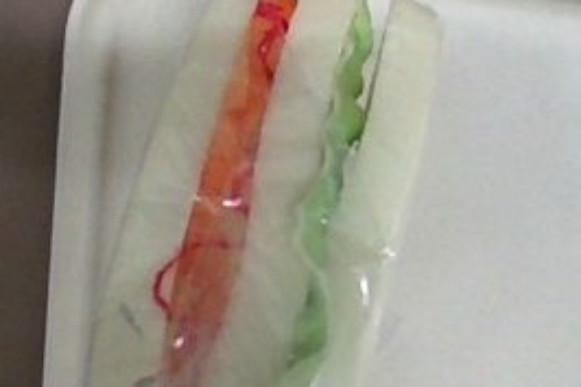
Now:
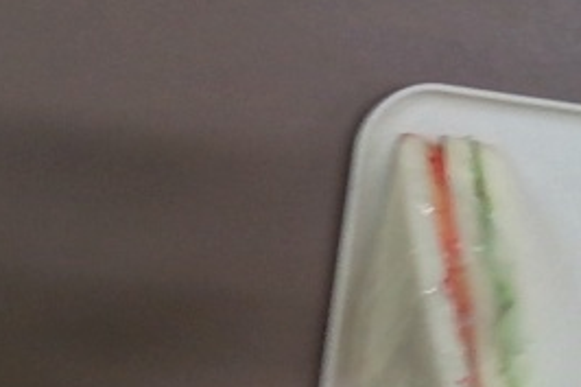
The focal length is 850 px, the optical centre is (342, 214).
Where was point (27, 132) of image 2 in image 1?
out of view
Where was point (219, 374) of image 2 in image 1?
out of view
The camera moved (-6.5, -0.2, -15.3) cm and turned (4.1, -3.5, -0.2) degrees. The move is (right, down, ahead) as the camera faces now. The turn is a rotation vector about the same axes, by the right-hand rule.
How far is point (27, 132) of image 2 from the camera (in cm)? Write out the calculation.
Match in image 1: out of view, so can't triangulate
Depth ≈ 39.5 cm
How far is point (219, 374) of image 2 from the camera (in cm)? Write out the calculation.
Match in image 1: out of view, so can't triangulate
Depth ≈ 41.5 cm
